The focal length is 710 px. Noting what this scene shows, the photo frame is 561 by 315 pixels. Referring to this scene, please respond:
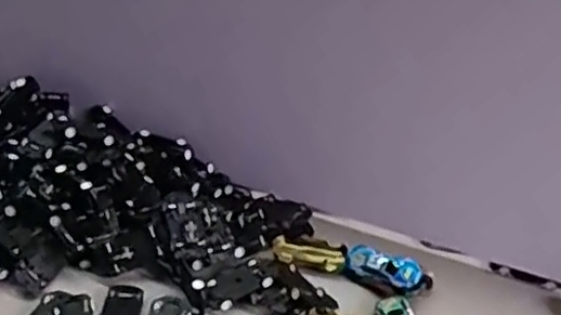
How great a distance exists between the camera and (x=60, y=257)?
57.0 cm

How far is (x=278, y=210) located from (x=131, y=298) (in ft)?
0.532

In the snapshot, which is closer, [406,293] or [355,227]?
[406,293]

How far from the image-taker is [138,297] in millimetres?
564

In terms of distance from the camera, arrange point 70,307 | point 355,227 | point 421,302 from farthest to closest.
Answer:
point 355,227
point 421,302
point 70,307

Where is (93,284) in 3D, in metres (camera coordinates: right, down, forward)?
(-0.152, 0.103, 0.566)

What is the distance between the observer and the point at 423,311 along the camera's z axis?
582 mm

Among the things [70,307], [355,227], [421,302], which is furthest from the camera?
[355,227]

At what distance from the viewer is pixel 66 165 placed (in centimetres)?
61.2

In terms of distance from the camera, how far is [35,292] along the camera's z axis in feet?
1.831

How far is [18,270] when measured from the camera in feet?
1.810

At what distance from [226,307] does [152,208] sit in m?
0.109

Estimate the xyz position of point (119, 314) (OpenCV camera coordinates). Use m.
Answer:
(-0.125, 0.122, 0.541)

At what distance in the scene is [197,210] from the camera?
0.602 m

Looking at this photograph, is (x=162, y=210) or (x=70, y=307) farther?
(x=162, y=210)

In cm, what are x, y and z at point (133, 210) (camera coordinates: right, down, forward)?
(-12.5, 4.5, 59.7)

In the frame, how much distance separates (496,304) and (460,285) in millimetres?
34

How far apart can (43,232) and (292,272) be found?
211 mm

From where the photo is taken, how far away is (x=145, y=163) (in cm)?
63.8

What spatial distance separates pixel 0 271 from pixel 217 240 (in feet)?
0.586

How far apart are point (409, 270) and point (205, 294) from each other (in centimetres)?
17.2

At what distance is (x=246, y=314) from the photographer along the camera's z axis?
56.5cm

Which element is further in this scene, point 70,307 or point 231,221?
point 231,221
